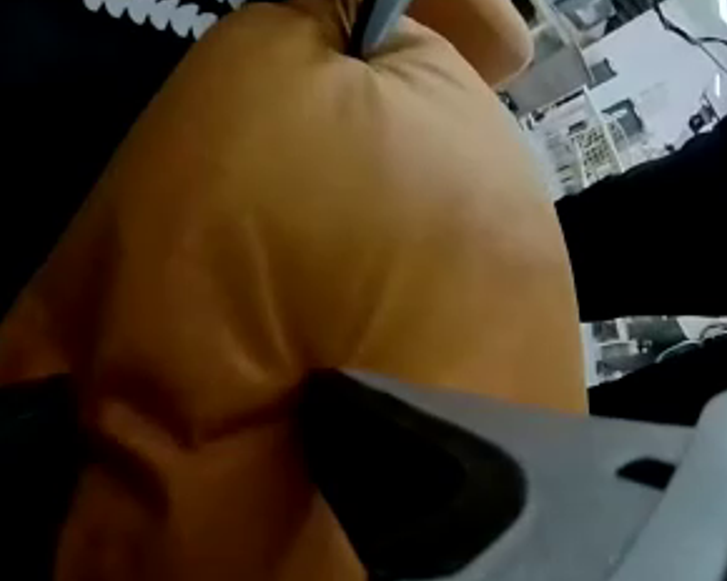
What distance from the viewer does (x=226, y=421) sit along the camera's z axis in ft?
0.330

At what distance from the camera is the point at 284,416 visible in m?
0.125

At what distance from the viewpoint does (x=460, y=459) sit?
0.208 feet

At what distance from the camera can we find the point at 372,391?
0.282ft
